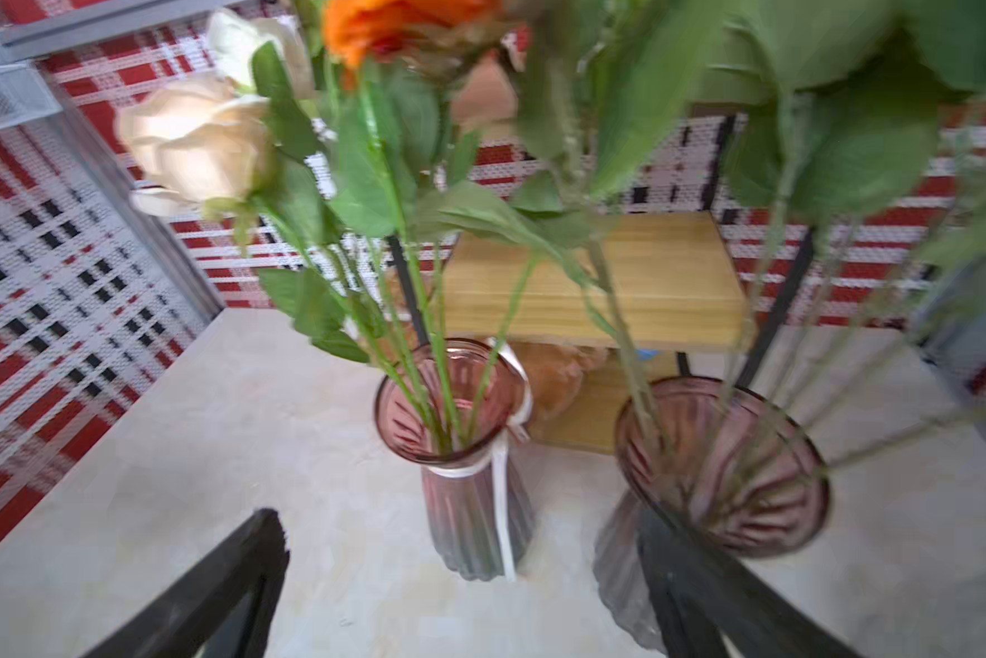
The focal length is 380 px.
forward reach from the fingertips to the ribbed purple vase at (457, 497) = 137 millimeters
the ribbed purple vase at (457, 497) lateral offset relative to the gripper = 3 millimeters left
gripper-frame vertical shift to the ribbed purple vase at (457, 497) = 152 millimeters down
